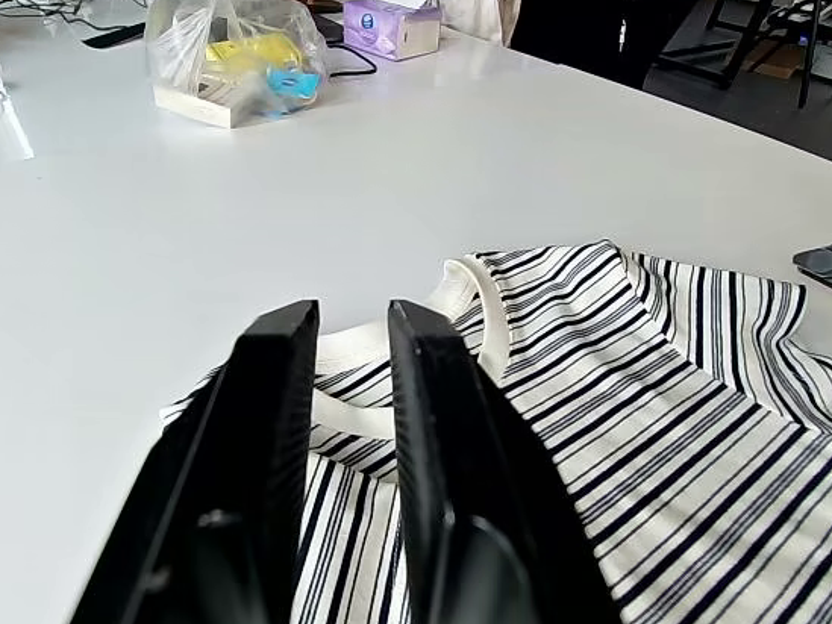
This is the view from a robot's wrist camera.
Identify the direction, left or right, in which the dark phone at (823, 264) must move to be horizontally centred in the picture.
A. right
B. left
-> B
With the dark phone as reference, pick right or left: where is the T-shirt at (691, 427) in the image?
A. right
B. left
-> B
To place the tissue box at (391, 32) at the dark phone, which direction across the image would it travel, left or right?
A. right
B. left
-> A
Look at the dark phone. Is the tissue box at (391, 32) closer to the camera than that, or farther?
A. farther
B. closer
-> A
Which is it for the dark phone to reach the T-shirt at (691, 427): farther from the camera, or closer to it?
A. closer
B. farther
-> A
